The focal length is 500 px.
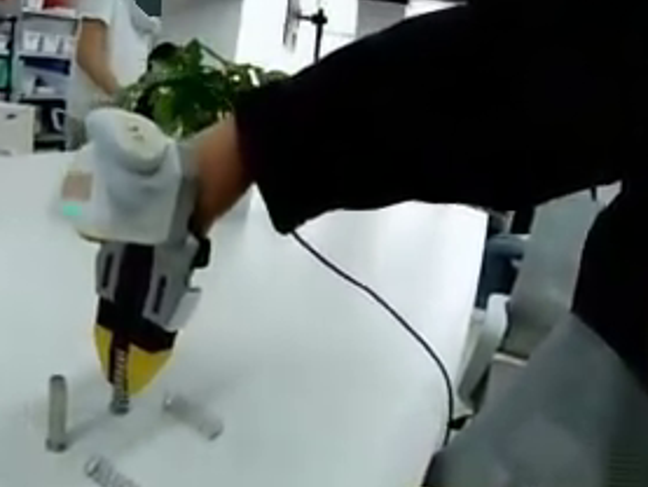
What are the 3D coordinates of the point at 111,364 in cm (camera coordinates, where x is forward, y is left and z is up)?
(33.3, 15.4, -9.0)

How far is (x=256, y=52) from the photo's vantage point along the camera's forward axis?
5667 mm

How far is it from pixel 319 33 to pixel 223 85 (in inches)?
65.70

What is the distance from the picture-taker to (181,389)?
0.393m

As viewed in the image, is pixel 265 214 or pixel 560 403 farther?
pixel 265 214

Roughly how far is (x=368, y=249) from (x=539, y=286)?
604mm

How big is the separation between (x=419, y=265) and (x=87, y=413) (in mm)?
743

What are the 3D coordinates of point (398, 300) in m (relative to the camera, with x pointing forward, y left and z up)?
(0.742, -0.116, -0.083)

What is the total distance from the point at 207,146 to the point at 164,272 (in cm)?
8.7

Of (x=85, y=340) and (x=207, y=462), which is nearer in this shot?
(x=207, y=462)

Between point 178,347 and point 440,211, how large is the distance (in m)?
1.368

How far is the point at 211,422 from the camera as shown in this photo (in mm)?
354

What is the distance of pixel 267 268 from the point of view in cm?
73.8

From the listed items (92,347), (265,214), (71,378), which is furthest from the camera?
(265,214)

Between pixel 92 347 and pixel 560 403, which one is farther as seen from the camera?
pixel 92 347

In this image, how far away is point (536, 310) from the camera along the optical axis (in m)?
1.284

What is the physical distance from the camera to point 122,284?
1.064 ft

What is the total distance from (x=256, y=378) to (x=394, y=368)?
0.168 metres

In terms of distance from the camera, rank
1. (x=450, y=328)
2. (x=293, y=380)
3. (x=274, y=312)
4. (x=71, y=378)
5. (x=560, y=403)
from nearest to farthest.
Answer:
(x=560, y=403) → (x=71, y=378) → (x=293, y=380) → (x=274, y=312) → (x=450, y=328)

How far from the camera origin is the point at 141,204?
0.251 m

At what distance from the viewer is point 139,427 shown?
33.2 cm

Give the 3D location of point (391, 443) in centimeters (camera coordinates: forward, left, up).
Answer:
(40.4, -6.8, -16.7)

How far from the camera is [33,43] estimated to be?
4.632 m
